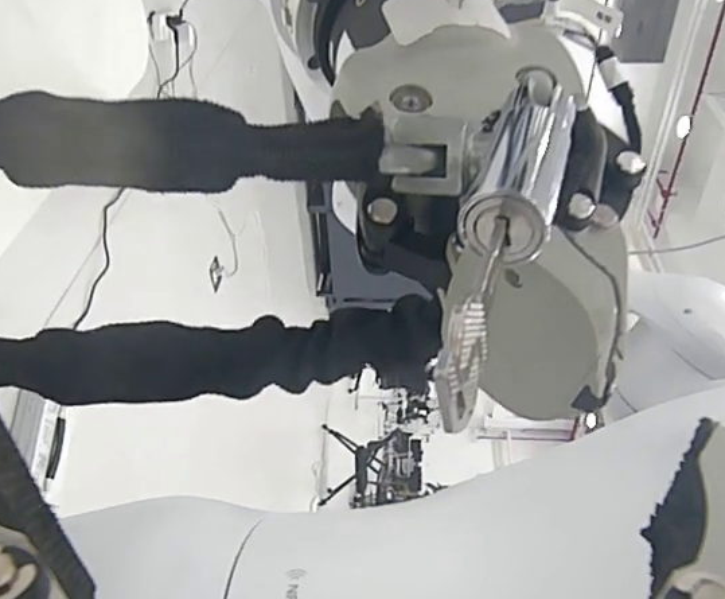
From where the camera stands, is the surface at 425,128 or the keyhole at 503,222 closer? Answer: keyhole at 503,222
